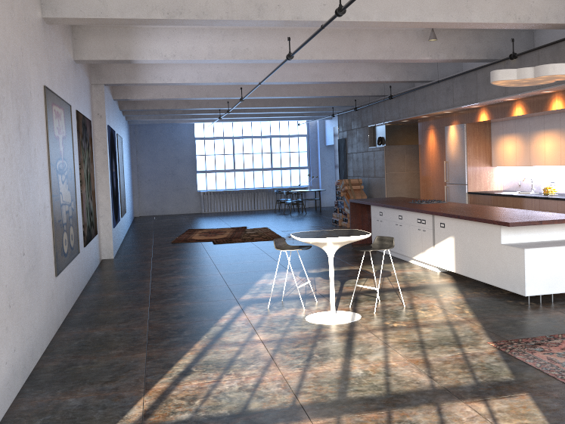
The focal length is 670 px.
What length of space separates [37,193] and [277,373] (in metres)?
3.05

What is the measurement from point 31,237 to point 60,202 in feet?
6.56

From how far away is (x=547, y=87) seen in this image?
31.8 feet

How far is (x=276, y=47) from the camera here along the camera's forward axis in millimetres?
10971

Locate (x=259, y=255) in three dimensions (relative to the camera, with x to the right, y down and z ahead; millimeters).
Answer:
(-449, 849, 13035)

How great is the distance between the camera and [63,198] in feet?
27.7

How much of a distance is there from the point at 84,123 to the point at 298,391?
7773 millimetres

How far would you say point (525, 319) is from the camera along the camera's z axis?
6.96 m

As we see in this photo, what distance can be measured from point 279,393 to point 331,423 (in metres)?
0.74

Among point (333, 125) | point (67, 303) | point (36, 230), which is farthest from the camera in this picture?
point (333, 125)

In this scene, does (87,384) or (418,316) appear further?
(418,316)

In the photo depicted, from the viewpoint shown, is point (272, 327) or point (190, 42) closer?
point (272, 327)

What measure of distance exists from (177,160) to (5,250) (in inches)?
848

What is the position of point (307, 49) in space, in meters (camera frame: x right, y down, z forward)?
(0.41, -2.70, 11.07)

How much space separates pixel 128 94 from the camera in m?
16.2

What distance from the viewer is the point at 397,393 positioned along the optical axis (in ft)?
16.2

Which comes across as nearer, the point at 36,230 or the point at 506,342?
the point at 506,342

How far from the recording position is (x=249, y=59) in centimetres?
1091

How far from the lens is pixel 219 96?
1658 centimetres

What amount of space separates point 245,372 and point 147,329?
2120mm

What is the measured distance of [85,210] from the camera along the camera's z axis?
36.1ft

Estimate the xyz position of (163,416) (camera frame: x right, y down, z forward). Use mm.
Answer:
(-825, 1426, 4745)

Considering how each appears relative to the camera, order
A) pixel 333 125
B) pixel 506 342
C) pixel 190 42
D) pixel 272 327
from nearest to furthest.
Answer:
pixel 506 342
pixel 272 327
pixel 190 42
pixel 333 125
